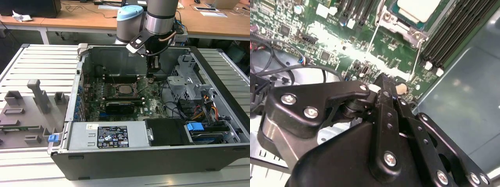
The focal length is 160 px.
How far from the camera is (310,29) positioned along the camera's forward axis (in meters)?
0.199

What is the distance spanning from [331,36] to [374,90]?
4.66 inches

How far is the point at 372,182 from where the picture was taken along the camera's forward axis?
0.187ft

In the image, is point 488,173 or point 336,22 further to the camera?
point 336,22

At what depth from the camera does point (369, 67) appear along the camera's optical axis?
9.04 inches

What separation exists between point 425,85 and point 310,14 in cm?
19.0

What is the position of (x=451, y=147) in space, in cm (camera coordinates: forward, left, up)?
(9.8, -5.0, -3.5)

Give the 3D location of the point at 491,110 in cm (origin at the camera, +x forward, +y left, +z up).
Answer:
(14.3, -11.0, -1.7)

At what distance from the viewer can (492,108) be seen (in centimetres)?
14.4

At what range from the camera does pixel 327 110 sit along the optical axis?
3.77 inches

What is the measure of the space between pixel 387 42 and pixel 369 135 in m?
0.159

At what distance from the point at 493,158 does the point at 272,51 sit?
0.270m

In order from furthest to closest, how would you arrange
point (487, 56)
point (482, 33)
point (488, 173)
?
1. point (482, 33)
2. point (487, 56)
3. point (488, 173)

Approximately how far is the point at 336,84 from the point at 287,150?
0.160 feet

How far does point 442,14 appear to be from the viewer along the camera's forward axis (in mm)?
188

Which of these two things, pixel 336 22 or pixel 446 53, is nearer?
pixel 336 22

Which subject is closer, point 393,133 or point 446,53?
point 393,133

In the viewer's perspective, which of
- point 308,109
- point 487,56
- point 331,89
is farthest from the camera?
point 487,56

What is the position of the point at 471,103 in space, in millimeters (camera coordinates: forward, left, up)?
(167, -106, -12)

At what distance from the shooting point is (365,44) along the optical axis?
8.27 inches

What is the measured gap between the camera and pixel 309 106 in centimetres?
7.2

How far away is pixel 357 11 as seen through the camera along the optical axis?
7.26 inches

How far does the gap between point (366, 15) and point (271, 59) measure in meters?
0.146
